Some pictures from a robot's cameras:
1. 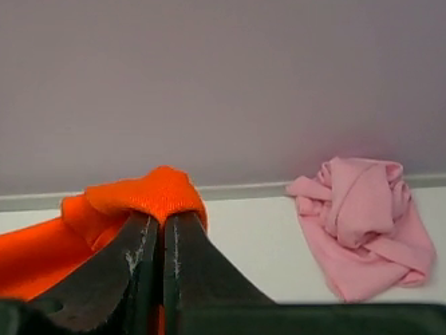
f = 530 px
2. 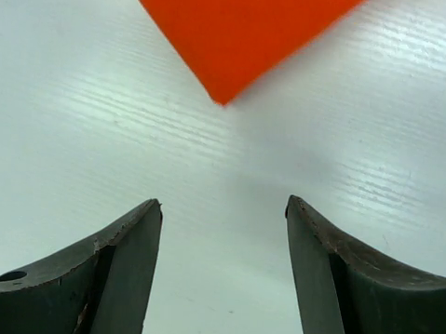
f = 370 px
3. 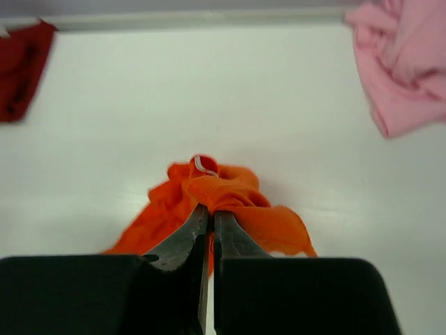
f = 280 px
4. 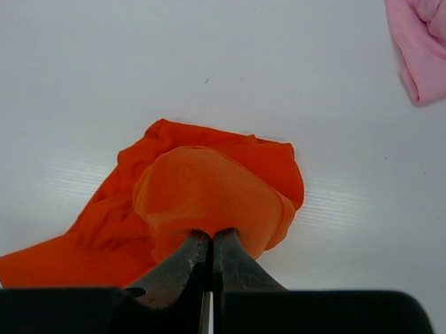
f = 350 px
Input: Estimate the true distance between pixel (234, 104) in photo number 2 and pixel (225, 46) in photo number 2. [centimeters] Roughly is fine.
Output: 3cm
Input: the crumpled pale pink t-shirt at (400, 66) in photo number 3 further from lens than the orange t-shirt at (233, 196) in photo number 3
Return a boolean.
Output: True
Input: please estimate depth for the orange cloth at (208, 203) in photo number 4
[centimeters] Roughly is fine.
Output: 15cm
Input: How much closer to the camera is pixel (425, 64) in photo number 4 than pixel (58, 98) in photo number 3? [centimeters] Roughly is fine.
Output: 11cm
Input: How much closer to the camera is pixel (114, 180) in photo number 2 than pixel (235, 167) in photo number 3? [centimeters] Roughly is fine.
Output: 16cm
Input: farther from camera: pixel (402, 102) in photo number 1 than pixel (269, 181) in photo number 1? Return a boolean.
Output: False
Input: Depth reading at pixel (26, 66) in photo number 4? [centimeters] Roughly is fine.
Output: 46cm
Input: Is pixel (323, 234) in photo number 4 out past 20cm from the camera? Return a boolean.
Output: True
